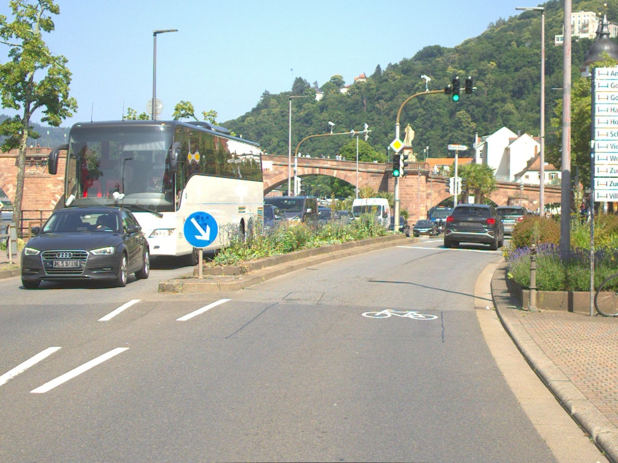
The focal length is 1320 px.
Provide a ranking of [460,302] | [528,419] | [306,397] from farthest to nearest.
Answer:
[460,302]
[306,397]
[528,419]

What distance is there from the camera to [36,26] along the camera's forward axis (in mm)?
36273

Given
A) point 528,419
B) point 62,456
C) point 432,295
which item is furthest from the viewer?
point 432,295

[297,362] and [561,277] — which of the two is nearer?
[297,362]

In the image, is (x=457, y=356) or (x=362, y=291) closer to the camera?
(x=457, y=356)

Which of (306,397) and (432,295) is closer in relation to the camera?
(306,397)

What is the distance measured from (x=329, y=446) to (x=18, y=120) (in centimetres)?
3006

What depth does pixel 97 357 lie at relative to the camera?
1255cm

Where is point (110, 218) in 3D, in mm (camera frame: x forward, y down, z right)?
(24550, -236, -3689)

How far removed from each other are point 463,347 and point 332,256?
680 inches

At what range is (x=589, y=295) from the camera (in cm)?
1806

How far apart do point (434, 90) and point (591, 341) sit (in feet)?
115

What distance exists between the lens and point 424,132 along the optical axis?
48787 millimetres

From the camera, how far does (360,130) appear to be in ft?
228

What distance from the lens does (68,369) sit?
1176 centimetres

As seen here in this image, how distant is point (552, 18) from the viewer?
37.6 m

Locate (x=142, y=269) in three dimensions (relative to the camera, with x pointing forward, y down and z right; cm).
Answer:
(2393, 69, -301)

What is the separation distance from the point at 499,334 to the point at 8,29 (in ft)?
79.1

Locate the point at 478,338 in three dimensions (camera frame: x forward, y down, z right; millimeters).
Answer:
(14644, 1179, 1880)

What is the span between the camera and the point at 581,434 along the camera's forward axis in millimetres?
8712

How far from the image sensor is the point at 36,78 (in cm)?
3628

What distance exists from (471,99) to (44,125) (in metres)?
17.4

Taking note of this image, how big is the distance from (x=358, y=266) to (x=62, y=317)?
12.7 m
